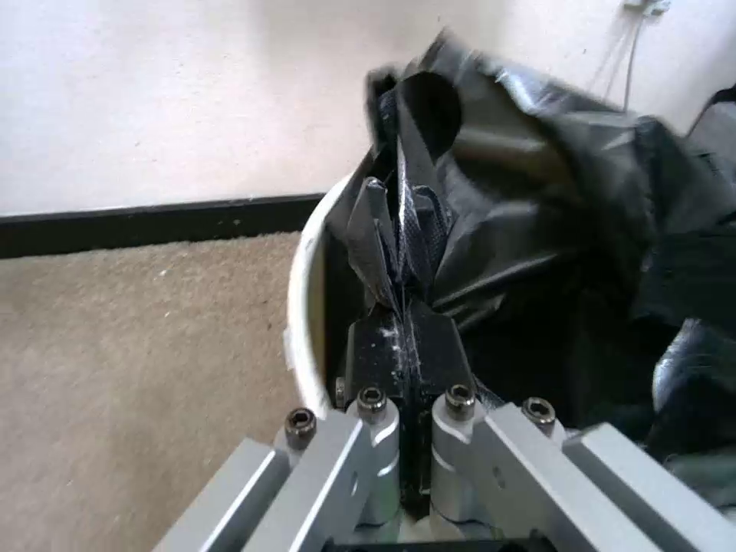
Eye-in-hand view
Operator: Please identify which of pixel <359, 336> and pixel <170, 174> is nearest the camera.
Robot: pixel <359, 336>
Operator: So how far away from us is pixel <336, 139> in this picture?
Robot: 548 millimetres
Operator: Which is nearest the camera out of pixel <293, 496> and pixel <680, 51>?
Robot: pixel <293, 496>
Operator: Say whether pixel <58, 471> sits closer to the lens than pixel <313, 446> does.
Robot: no
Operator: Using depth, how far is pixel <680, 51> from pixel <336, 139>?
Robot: 608 millimetres
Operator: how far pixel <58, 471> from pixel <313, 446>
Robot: 436 millimetres
